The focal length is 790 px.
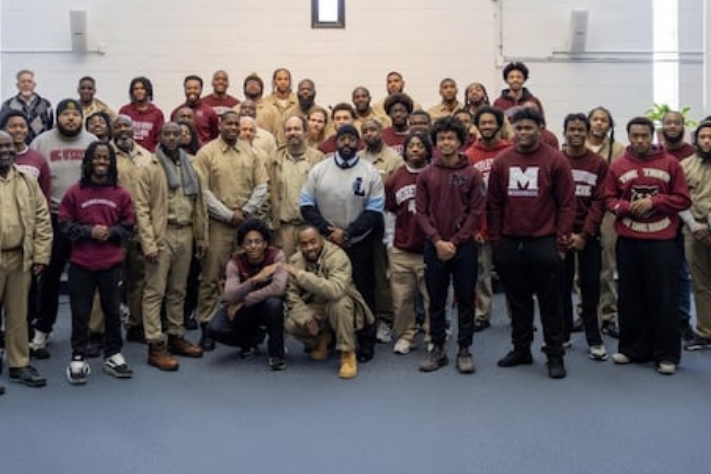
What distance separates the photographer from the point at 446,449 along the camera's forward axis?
3.47m

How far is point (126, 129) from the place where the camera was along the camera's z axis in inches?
200

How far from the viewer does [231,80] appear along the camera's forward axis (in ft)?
34.1

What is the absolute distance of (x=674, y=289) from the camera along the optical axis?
4.67 metres

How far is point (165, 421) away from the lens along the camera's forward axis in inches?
152

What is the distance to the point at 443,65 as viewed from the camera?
1034 centimetres

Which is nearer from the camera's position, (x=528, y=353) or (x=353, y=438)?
(x=353, y=438)

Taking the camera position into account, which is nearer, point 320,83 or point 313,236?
point 313,236

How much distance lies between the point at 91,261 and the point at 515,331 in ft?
8.31

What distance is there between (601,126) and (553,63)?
5.47 m

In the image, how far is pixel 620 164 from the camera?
477 centimetres

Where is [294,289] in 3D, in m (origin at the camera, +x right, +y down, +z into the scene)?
(-0.38, 0.33, 4.98)

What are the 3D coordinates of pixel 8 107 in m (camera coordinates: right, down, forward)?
(-2.77, -1.03, 6.28)

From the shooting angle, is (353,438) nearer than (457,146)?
Yes

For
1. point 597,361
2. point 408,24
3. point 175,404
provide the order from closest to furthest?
1. point 175,404
2. point 597,361
3. point 408,24

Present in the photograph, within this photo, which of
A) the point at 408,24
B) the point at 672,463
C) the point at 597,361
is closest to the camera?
the point at 672,463

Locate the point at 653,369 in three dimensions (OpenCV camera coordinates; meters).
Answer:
(1.76, 0.78, 4.69)

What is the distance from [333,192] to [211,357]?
4.26ft

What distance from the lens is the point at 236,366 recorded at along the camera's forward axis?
15.8ft

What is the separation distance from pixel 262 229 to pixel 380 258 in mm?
930

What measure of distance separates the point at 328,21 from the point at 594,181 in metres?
6.38

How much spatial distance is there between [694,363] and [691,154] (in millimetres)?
1390

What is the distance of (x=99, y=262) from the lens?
4578 mm
